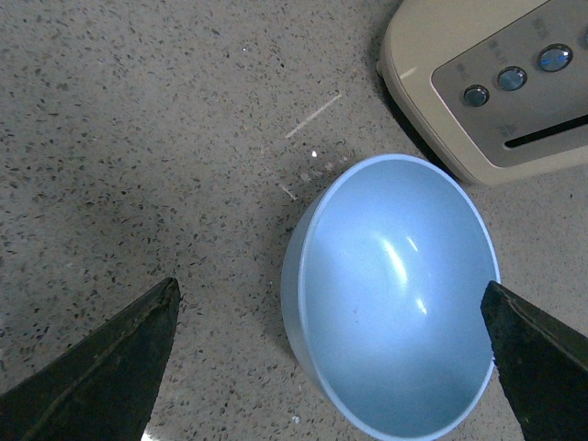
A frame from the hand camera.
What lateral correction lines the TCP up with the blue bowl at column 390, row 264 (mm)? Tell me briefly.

Maybe 53 millimetres right.

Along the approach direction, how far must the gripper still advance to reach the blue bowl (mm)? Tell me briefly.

Roughly 115 millimetres ahead of the tips.

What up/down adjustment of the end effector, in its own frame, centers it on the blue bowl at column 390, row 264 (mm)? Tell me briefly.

The gripper should go 74 millimetres down.

